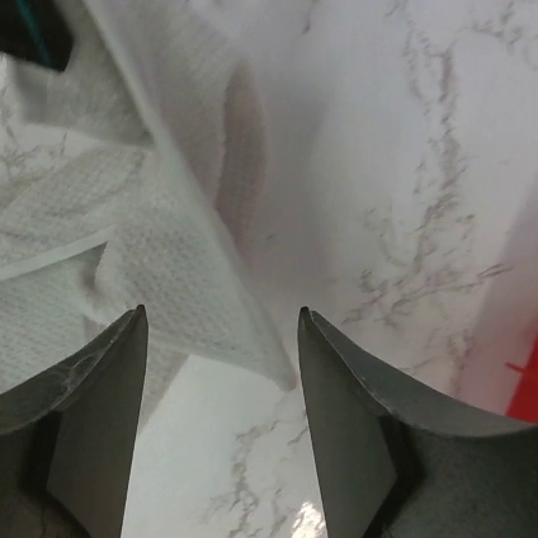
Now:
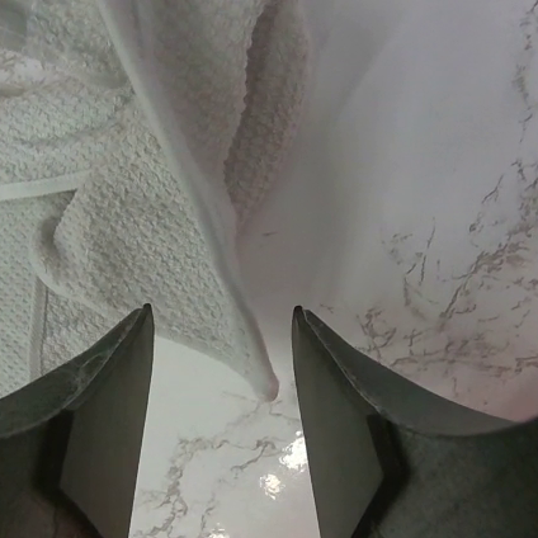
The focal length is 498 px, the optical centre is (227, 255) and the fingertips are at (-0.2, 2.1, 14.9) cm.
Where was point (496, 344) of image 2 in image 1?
[460, 268]
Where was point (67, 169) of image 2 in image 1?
[98, 227]
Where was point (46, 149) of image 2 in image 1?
[76, 216]
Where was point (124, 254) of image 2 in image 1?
[152, 282]
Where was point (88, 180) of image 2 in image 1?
[118, 226]
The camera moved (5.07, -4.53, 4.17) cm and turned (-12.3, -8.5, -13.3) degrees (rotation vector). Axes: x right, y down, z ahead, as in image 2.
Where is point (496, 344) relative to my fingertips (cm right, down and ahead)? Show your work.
In image 1: (460, 268)
Lens distortion: small
Without the rotation = (460, 268) rotated by (12.3, 8.5, 13.3) degrees = (561, 225)
Parallax in y = 225 - 344 = -119 px
Pixels from centre = 225 - 255 = -30 px
Depth = (focal length × move down - pixels from centre × move ahead) / parallax = (498 × (-4.53) - (-30) × 4.17) / (-119) = (-2255.94 - (-125.1)) / (-119) = -2130.84 / (-119) = 17.9 cm
Right of the camera ≈ 9.8 cm
Down from the camera ≈ 3.3 cm
From the fingertips = (right, down, depth) - fingertips = (9.8, 3.3, 17.9) - (-0.2, 2.1, 14.9) = (10.0, 1.2, 3.0) cm
If I closed now, would that point be between the fingertips? no
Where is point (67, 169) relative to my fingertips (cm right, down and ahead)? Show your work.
In image 1: (98, 227)
Lens distortion: small
Without the rotation = (98, 227) rotated by (12.3, 8.5, 13.3) degrees = (193, 98)
Parallax in x = 193 - 67 = 126 px
Pixels from centre = 193 - 227 = -34 px
Depth = (focal length × move right - pixels from centre × move ahead) / parallax = (498 × 5.07 - (-34) × 4.17) / 126 = (2524.86 - (-141.78)) / 126 = 2666.64 / 126 = 21.2 cm
Right of the camera = (x - centre x) × depth / focal length = (67 - 227) × 21.2 / 498 = -6.8 cm
Down from the camera = (y - centre y) × depth / focal length = (169 - 255) × 21.2 / 498 = -3.7 cm
From the fingertips = (right, down, depth) - fingertips = (-6.8, -3.7, 21.2) - (-0.2, 2.1, 14.9) = (-6.6, -5.8, 6.3) cm
If I closed now, would that point be between the fingertips? no
